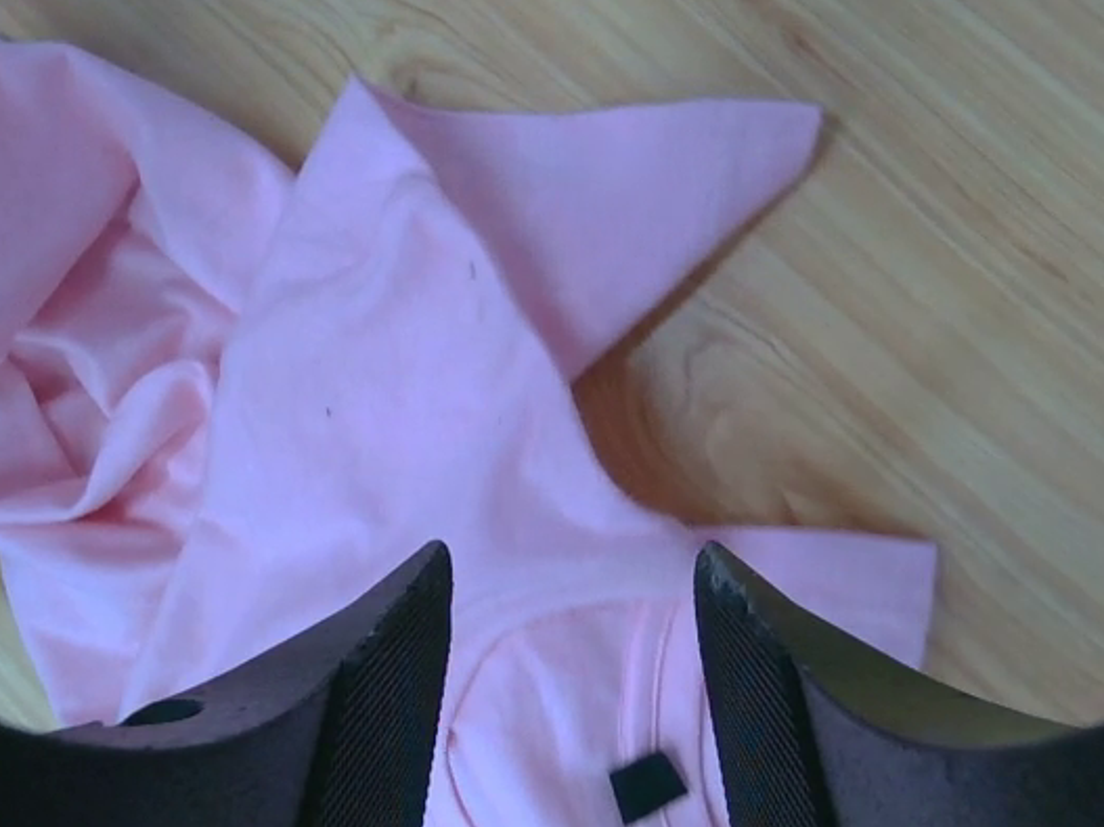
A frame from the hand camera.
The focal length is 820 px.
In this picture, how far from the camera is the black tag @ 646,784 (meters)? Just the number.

0.228

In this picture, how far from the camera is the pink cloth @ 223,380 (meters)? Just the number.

0.226

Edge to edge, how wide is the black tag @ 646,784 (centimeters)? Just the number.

1.9

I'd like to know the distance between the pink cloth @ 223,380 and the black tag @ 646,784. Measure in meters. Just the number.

0.164

